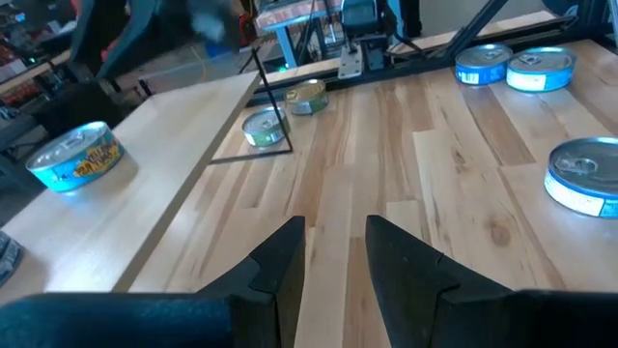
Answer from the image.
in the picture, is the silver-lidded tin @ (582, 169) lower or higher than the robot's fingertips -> higher
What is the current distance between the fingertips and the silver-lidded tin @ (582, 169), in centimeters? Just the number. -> 32.2
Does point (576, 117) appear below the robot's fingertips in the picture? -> no
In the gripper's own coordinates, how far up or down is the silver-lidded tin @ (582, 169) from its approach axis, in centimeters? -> down: 4.2
